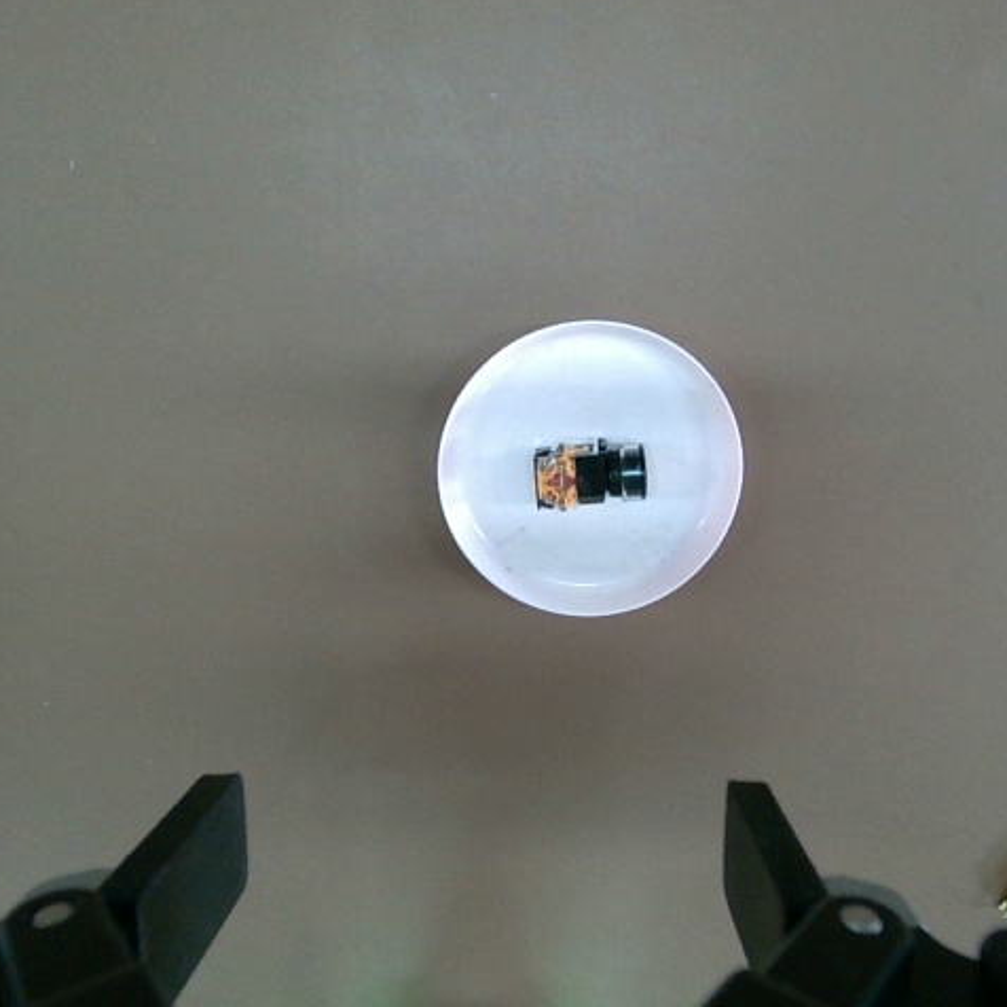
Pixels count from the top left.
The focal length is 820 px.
How wide is the small white plate from the gripper's point of view?
1. 3.9 in 2. 7.3 in

2

